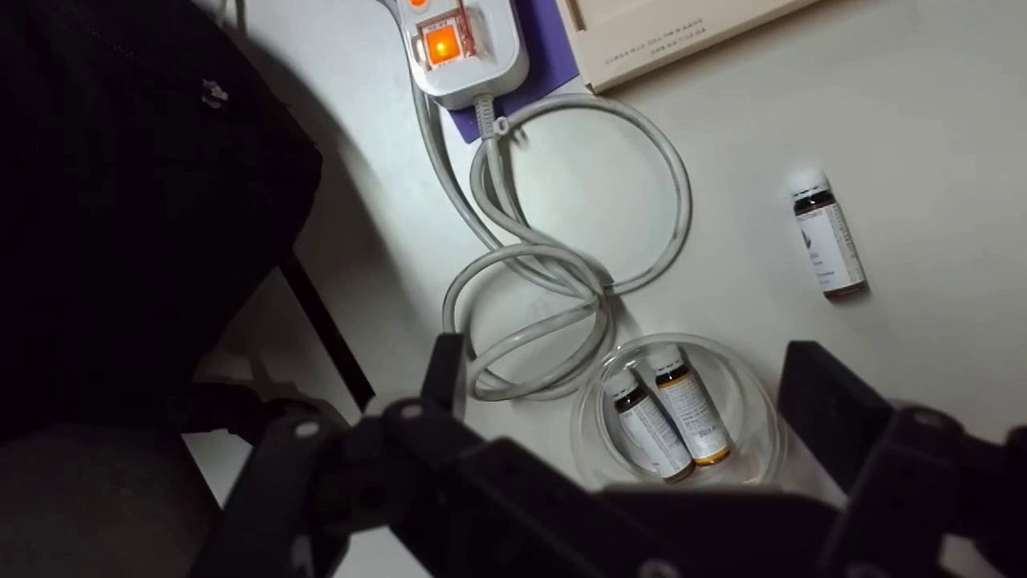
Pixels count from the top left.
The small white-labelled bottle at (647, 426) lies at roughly 0.38 m from the camera.
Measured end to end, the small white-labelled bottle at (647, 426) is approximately 0.08 m.
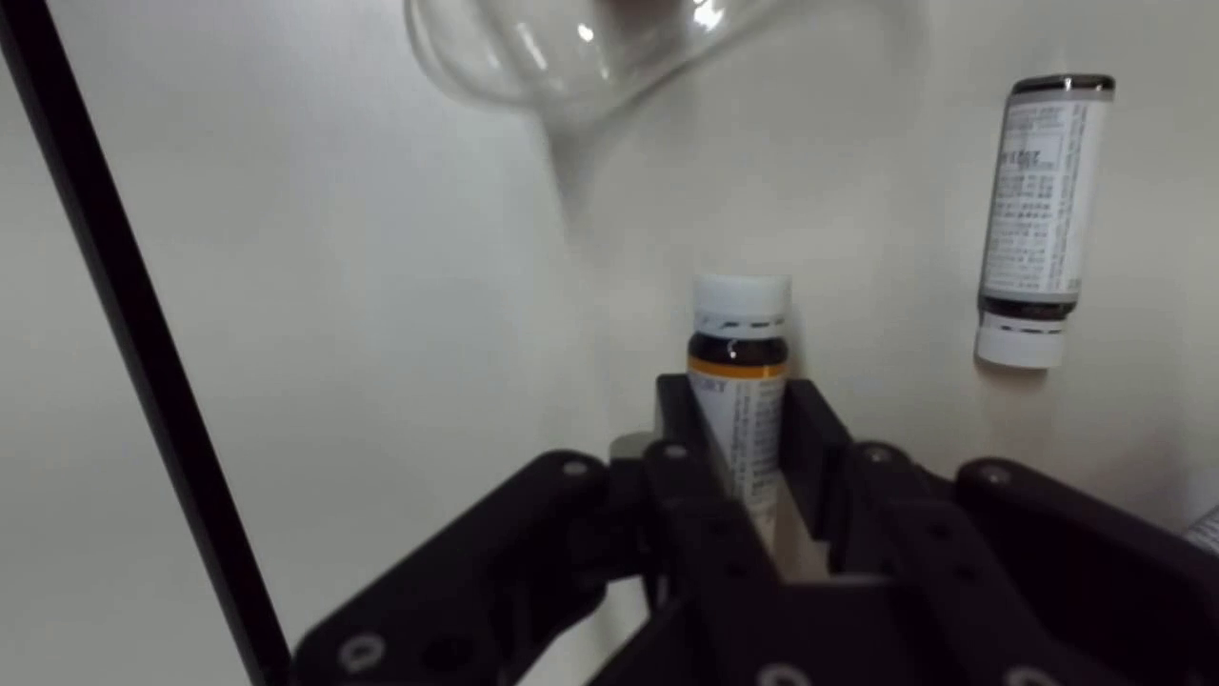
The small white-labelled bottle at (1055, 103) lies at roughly 0.18 m from the camera.
